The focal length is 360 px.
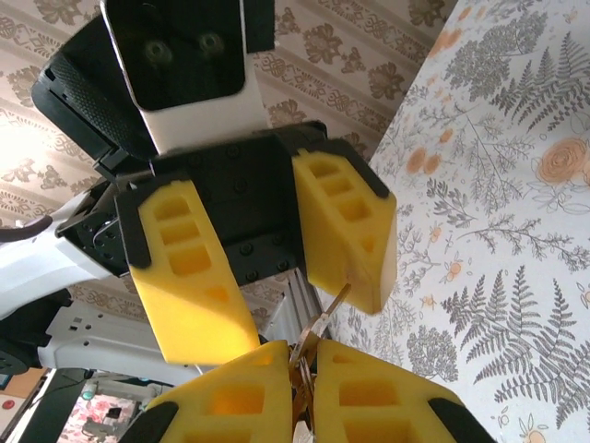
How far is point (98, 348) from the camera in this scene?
0.392 m

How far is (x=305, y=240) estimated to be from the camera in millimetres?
141

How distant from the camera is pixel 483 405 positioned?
273 mm

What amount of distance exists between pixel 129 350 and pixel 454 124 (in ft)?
1.547

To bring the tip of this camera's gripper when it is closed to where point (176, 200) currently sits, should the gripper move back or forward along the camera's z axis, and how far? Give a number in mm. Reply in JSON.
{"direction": "forward", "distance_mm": 29}

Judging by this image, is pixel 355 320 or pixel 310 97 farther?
pixel 310 97

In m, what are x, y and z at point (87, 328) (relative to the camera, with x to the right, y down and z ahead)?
(-0.240, 0.121, 0.406)

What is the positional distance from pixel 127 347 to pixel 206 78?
1.227ft

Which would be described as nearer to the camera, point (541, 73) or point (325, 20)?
point (541, 73)

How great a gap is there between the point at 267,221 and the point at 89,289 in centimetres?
72.2

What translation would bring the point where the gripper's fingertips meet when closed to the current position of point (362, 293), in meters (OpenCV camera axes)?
(0.018, -0.015, 0.011)

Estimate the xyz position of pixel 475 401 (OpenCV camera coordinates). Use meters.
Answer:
(0.140, 0.142, 0.281)

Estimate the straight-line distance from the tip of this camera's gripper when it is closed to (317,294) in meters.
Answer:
0.541

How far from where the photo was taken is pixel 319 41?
2.074 feet

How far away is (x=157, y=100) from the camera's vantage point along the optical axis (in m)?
0.126

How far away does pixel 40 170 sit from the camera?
0.634 m

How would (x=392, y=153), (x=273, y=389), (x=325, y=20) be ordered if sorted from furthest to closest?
(x=325, y=20), (x=392, y=153), (x=273, y=389)

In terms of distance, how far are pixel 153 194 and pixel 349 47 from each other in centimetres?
61.7

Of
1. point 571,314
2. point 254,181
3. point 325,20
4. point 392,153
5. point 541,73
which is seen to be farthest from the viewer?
point 325,20

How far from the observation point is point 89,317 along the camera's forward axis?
0.410 metres

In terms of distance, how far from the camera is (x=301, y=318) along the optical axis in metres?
0.647

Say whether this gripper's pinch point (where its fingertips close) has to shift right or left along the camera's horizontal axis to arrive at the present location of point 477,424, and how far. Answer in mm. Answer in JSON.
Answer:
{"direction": "right", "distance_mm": 27}

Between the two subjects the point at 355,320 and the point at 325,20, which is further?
the point at 325,20

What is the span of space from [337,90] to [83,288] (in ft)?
2.103

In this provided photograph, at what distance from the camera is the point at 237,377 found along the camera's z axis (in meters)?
0.072

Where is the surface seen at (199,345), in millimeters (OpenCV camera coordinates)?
(-28, 35, 101)

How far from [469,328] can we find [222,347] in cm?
27.9
